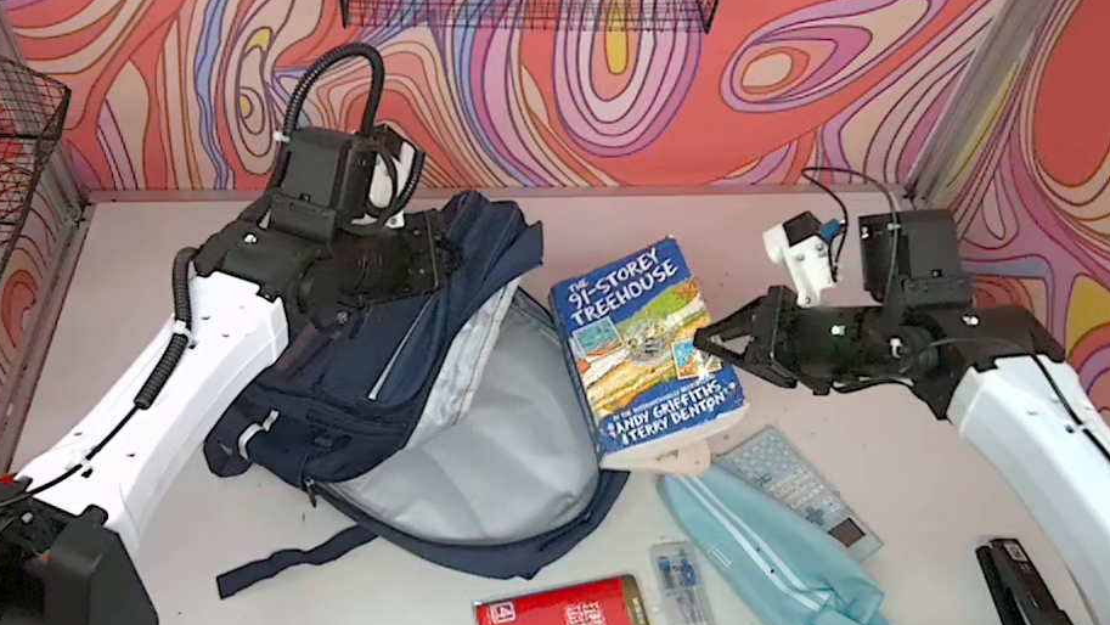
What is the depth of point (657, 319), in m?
0.83
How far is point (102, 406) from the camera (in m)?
0.50
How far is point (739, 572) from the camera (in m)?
0.87
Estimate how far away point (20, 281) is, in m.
1.14
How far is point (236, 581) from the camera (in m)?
0.89
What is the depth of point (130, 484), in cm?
46.3
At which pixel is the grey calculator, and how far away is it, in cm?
(767, 455), 96.6 cm
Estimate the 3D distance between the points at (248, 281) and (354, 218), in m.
0.13
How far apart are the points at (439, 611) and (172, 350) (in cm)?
47.7
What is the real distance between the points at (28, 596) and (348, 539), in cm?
46.4
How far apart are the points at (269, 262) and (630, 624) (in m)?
0.52
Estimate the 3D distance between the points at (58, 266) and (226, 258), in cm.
73.5
